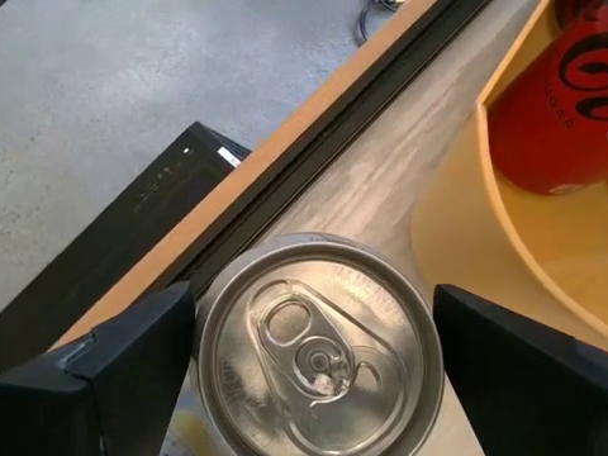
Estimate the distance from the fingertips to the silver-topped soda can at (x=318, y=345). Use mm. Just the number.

16

